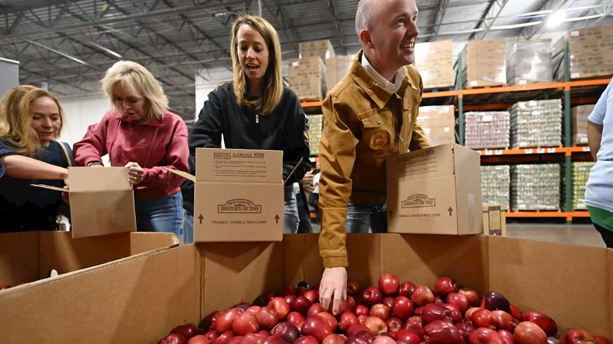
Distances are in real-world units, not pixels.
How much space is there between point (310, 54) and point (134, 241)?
542 cm

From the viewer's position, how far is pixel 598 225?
169 centimetres

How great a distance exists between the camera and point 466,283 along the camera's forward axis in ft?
5.04

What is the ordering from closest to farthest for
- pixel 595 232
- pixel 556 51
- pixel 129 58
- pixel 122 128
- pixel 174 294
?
pixel 174 294
pixel 122 128
pixel 595 232
pixel 556 51
pixel 129 58

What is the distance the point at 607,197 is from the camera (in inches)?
62.6

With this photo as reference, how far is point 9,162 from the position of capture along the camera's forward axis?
5.92 feet

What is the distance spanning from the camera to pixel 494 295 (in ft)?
4.38

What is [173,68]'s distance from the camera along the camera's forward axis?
13391mm

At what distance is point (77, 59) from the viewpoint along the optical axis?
38.8 ft

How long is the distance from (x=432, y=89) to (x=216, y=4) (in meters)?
5.19

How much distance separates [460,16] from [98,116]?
50.0 ft

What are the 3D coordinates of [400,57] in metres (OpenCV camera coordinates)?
(0.39, -0.48, 1.37)

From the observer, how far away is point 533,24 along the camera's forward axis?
31.2 ft

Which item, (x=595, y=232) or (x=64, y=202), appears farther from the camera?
(x=595, y=232)

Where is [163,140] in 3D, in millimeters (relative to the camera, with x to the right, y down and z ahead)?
(-903, -200, 2068)

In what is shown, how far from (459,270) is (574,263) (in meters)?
0.46

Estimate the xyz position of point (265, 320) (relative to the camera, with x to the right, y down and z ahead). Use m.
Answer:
(-0.17, 0.60, 1.32)

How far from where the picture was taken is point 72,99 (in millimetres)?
15344

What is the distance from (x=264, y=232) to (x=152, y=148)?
105cm

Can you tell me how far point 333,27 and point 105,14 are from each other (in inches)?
265

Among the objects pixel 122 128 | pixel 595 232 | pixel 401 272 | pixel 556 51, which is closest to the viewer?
pixel 401 272

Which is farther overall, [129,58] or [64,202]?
[129,58]

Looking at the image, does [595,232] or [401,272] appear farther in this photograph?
[595,232]
